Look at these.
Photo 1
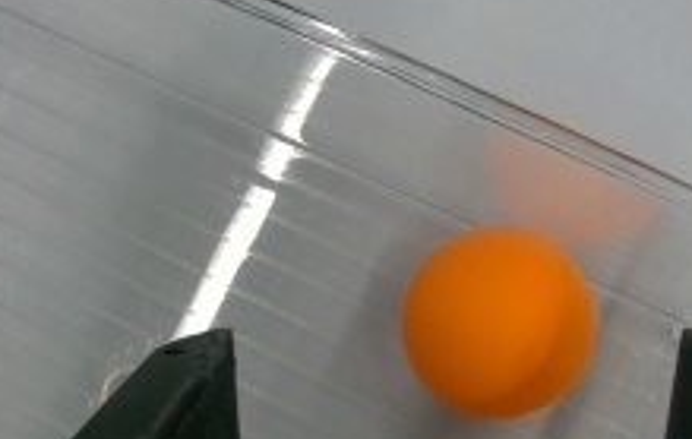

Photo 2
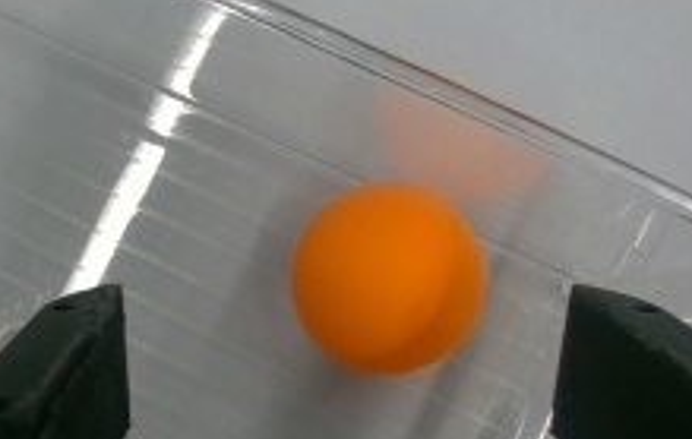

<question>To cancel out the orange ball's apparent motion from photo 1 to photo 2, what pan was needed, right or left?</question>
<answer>Left</answer>
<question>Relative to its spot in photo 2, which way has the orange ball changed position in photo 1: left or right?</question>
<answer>Right</answer>
